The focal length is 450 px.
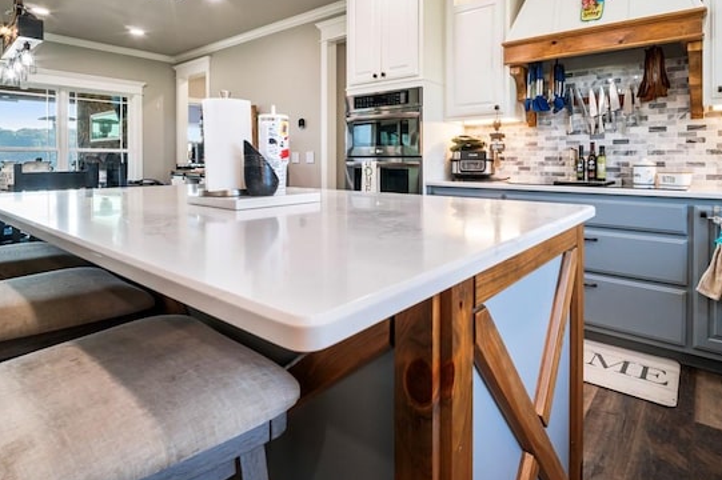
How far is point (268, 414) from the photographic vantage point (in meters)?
0.65

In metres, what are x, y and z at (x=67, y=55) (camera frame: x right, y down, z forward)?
(-3.60, -2.28, 5.55)

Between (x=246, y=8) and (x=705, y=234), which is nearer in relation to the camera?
(x=705, y=234)

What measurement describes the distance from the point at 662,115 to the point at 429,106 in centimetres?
148

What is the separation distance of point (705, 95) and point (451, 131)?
1627mm

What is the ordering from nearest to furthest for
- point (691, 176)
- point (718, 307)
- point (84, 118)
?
1. point (718, 307)
2. point (691, 176)
3. point (84, 118)

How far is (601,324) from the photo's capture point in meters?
2.55

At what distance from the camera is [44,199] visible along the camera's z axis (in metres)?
1.50

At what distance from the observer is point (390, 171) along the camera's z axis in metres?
3.35

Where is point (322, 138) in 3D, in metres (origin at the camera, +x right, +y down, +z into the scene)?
(-0.38, -1.02, 4.43)

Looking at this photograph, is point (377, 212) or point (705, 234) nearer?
point (377, 212)

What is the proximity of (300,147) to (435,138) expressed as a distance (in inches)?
73.3

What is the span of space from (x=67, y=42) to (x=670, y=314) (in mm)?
6718

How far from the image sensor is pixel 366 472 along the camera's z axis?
76cm

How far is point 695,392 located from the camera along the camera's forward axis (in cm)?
207

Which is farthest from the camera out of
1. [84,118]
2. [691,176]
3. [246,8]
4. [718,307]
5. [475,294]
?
[84,118]

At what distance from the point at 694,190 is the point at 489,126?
152cm

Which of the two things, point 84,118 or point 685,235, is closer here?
point 685,235

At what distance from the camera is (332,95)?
14.3 ft

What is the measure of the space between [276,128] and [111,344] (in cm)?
73

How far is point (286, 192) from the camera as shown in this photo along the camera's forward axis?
1.45m

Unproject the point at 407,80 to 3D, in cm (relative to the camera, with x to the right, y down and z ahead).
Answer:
(34, -115, 316)

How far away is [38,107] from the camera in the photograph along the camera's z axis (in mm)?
5546
